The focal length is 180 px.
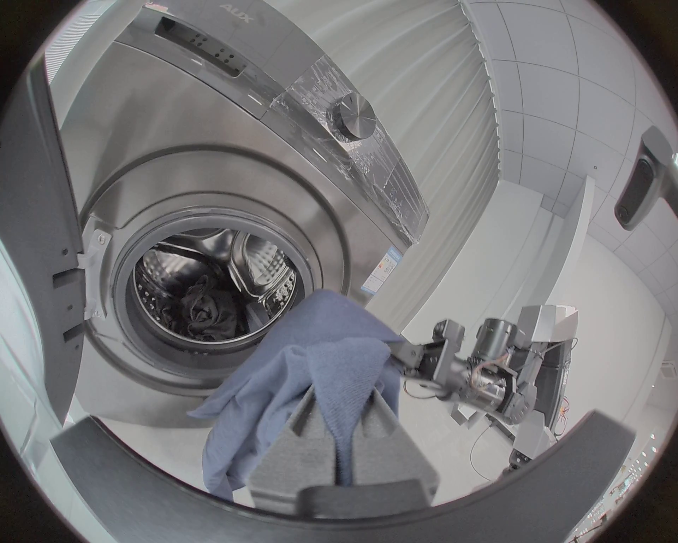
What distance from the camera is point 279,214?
222 millimetres

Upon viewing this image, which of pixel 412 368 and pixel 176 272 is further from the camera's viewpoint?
pixel 176 272

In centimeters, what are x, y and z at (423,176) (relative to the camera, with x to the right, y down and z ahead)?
(57.2, -63.0, 107.4)

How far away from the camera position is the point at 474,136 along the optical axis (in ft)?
3.779

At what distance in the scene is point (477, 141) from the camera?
121.5cm

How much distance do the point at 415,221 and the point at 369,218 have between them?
12.7cm

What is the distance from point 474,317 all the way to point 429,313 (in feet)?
1.931

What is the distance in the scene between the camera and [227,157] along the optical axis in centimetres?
15.1

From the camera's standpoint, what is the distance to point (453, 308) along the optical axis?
2097 millimetres

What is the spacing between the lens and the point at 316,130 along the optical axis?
172 millimetres

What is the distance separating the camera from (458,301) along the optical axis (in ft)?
6.821

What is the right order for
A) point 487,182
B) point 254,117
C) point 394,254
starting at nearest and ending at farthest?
point 254,117
point 394,254
point 487,182

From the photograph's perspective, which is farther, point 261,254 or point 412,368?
point 261,254

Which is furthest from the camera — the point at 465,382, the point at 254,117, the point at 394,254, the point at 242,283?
the point at 242,283

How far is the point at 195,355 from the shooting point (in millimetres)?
286

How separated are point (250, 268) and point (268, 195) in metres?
0.386

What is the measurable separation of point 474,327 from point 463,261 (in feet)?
2.819

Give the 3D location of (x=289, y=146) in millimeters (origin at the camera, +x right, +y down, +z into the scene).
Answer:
(-53, -134, 171)

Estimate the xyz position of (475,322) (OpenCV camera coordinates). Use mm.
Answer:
(1715, 645, 1905)

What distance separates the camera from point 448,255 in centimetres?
198.7

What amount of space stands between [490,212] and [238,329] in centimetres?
300.1

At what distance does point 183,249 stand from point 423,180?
132.4 cm
